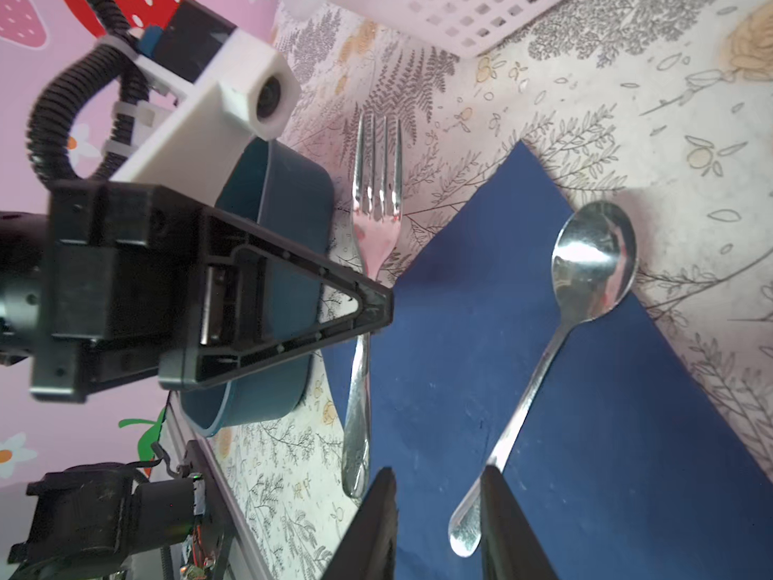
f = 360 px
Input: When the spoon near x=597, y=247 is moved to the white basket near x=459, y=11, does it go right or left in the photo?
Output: Left.
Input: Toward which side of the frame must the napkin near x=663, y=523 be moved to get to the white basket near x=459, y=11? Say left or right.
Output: Left.
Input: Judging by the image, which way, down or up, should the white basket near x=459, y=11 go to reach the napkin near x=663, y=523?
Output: Down.
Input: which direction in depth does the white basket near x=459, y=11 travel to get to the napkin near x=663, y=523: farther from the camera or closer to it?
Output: Closer.
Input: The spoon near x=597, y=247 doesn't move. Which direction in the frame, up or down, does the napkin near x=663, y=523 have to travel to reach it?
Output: Up.
